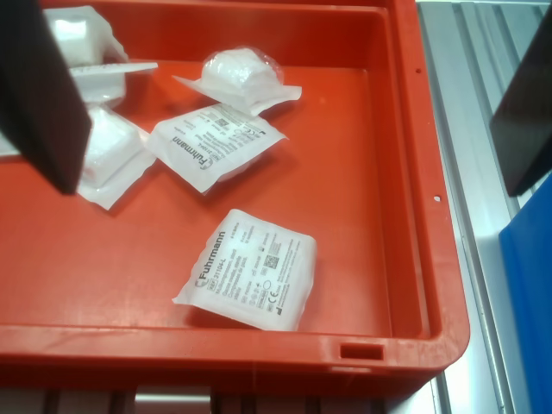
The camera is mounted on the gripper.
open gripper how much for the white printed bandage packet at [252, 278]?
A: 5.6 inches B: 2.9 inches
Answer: B: 2.9 inches
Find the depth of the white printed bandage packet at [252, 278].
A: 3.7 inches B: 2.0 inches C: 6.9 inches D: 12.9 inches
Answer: D: 12.9 inches
